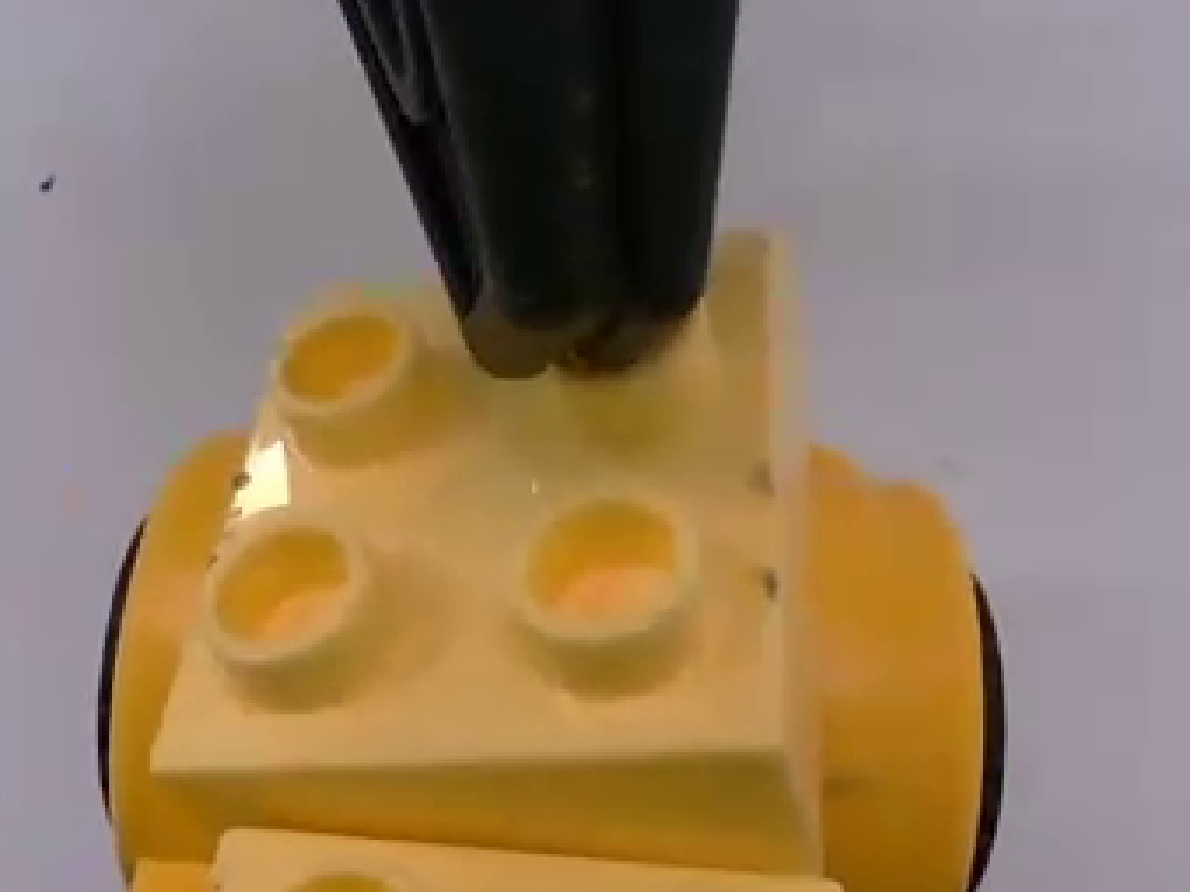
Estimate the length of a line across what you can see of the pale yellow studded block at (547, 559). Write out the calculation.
Actual span ~ 3.3 cm
Edges: (211, 571), (799, 551)
Span in pixels = sqrt((799 - 211)**2 + (571 - 551)**2) = 588 px
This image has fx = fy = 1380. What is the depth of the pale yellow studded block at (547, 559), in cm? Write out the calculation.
Distance = focal length * actual span / span in pixels = 1380 * 3.3 / 588 = 7.7 cm
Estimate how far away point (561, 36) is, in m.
0.060
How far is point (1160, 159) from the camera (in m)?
0.171
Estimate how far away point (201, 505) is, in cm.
9.2
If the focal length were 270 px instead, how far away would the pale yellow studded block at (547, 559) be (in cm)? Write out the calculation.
Distance = focal length * actual span / span in pixels = 270 * 3.3 / 588 = 1.5 cm
